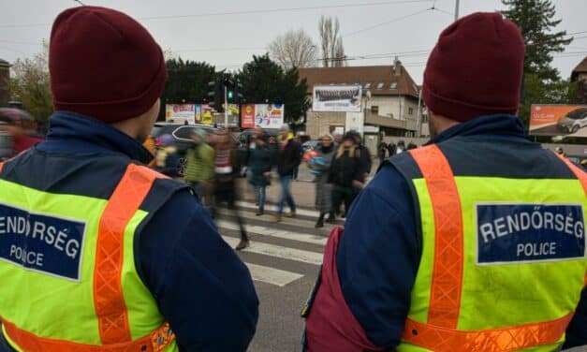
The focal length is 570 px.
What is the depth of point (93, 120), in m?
1.179
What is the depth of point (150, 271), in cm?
113.8
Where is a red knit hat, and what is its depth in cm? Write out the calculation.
Position in the image: (104, 65)
Endpoints: (53, 25), (154, 103)
Span in pixels = sqrt((154 - 53)**2 + (103 - 25)**2) = 128 px
Actual span ~ 25.9 cm
Distance from the camera = focal length * actual span / span in pixels = 570 * 25.9 / 128 = 115.3 cm
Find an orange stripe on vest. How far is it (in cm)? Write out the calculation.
Position in the image: (443, 237)
Endpoints: (437, 147), (450, 327)
Span in pixels = sqrt((450 - 437)**2 + (327 - 147)**2) = 180 px
Actual span ~ 36.7 cm
Distance from the camera = focal length * actual span / span in pixels = 570 * 36.7 / 180 = 116.2 cm
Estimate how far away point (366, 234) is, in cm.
118.2
